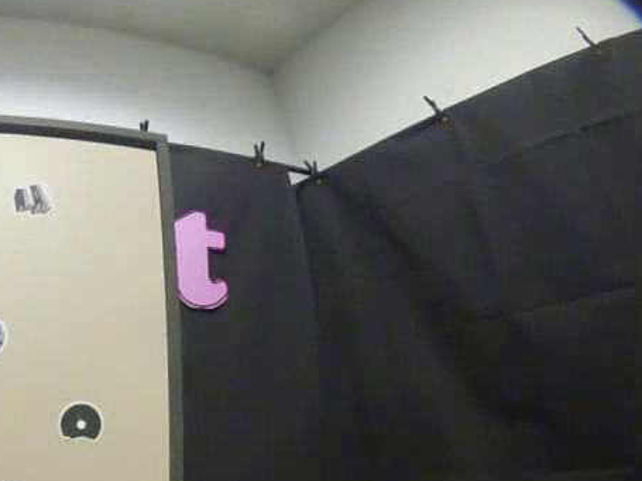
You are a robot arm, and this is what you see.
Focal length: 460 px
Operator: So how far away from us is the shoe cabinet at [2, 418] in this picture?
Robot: 12 in or so.
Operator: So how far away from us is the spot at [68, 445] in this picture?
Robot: 13 in or so.
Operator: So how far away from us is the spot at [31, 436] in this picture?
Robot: 12 in or so.
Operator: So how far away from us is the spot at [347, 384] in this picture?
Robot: 48 in or so.
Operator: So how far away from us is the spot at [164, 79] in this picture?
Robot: 79 in or so.
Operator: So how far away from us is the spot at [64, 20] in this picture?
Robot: 72 in or so.
